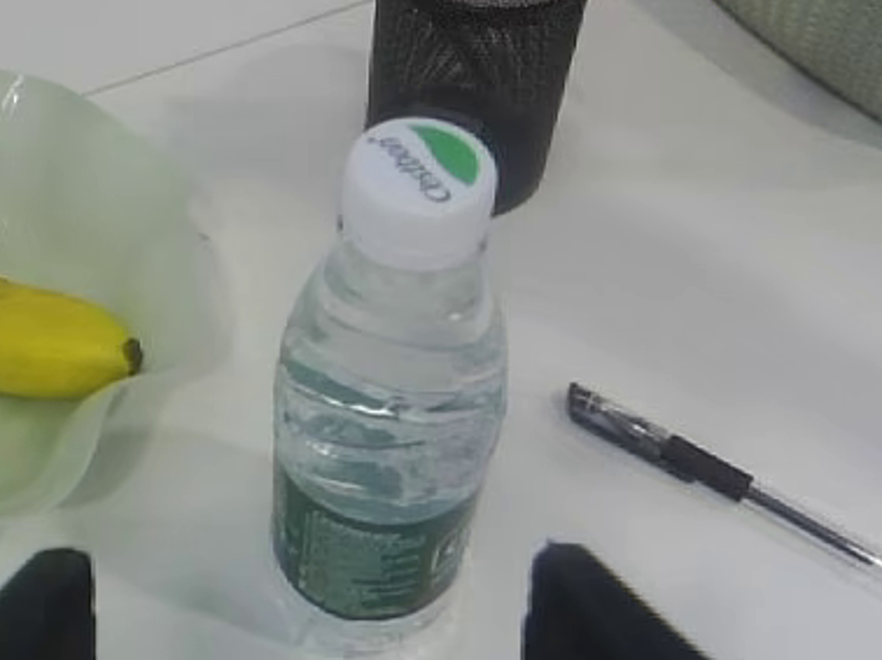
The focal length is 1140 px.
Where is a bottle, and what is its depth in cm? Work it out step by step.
Position in the image: (393, 341)
Edge pixels: (277, 384), (506, 389)
Size in pixels = sqrt((506 - 277)^2 + (389 - 384)^2) = 229 px
Physical size ≈ 5.6 cm
Distance = focal length * physical size / size in pixels = 1140 * 5.6 / 229 = 27.9 cm
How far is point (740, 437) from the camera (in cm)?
41.1
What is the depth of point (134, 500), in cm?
38.7
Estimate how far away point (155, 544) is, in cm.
37.7
